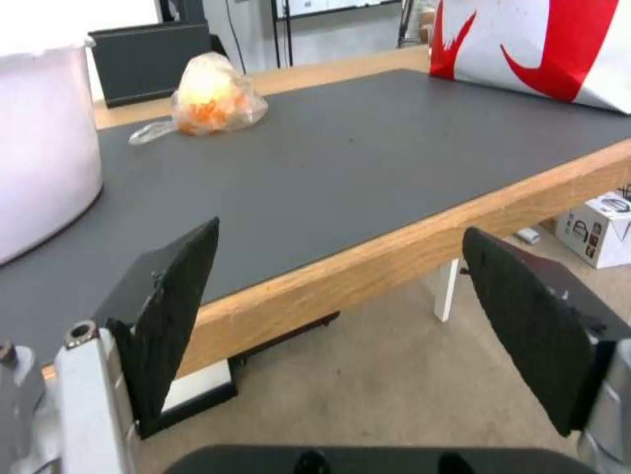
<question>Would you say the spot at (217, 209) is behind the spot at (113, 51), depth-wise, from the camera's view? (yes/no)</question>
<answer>no</answer>
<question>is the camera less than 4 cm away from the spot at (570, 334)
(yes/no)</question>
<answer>no</answer>
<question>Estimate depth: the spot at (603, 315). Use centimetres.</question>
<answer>roughly 8 cm</answer>
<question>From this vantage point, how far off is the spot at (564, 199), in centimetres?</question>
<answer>roughly 26 cm</answer>
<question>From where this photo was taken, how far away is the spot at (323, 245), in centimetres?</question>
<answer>roughly 21 cm</answer>
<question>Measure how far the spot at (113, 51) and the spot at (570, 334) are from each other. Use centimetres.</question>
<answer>roughly 69 cm</answer>
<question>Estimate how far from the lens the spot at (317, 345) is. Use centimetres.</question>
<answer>roughly 121 cm</answer>
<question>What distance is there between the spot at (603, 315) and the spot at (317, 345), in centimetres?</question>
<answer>roughly 117 cm</answer>
